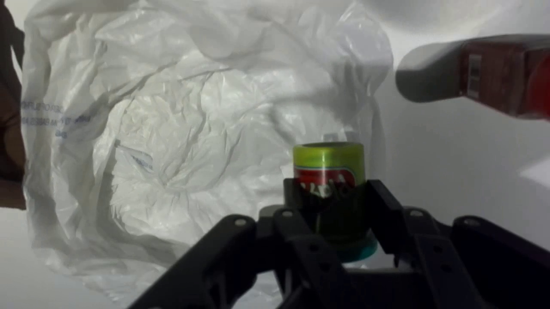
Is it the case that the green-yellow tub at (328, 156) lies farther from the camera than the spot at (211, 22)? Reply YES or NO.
NO

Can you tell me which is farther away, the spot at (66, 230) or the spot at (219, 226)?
Looks like the spot at (66, 230).

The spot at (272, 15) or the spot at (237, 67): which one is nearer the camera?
Going with the spot at (272, 15).

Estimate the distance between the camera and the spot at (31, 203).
27.0 centimeters.

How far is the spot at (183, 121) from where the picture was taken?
Approximately 29.3 centimeters.

